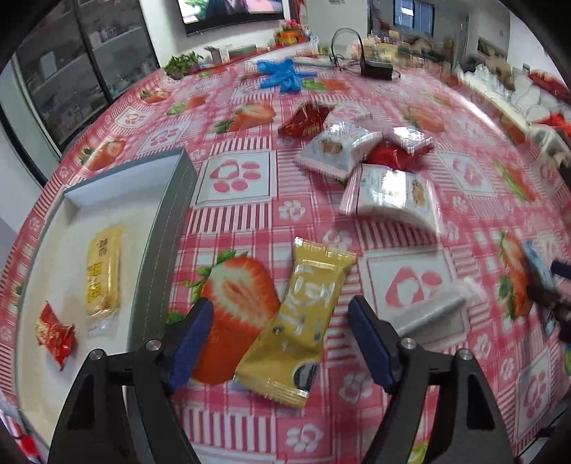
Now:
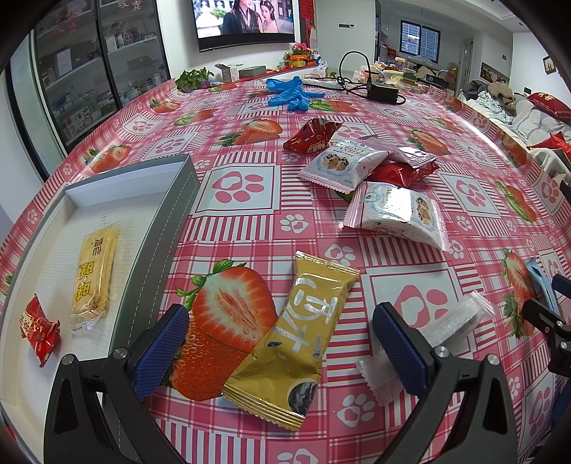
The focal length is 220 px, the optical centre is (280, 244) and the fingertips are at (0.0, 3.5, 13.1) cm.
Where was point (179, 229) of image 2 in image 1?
[181, 222]
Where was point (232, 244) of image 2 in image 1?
[234, 234]
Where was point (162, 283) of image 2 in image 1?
[169, 277]
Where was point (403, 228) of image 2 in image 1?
[398, 212]
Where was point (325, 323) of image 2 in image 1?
[324, 307]
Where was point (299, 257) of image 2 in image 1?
[298, 243]
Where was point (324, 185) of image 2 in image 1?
[320, 169]
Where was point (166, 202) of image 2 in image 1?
[169, 198]
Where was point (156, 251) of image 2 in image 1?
[161, 247]
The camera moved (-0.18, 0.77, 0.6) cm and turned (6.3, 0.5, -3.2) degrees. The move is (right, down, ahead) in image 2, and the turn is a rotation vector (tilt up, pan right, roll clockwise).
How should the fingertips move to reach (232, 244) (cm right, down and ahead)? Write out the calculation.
In image 1: (234, 234)
Lens distortion: too large to triangulate
Depth by eye ≈ 14.8 cm
Right of the camera = (x - centre x) · depth / focal length = (232 - 280) · 14.8 / 220 = -3.2 cm
Down from the camera = (y - centre y) · depth / focal length = (244 - 244) · 14.8 / 220 = 0.0 cm
From the fingertips = (right, down, depth) - fingertips = (-3.2, 0.0, 14.8) - (0.0, 3.5, 13.1) = (-3.2, -3.5, 1.7) cm
Would closing now pinch that exact spot? no
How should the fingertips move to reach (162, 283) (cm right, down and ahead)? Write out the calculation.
In image 1: (169, 277)
Lens distortion: too large to triangulate
Depth by eye ≈ 12.6 cm
Right of the camera ≈ -7.6 cm
Down from the camera ≈ 2.5 cm
From the fingertips = (right, down, depth) - fingertips = (-7.6, 2.5, 12.6) - (0.0, 3.5, 13.1) = (-7.6, -1.0, -0.5) cm
Would closing now pinch that exact spot? no
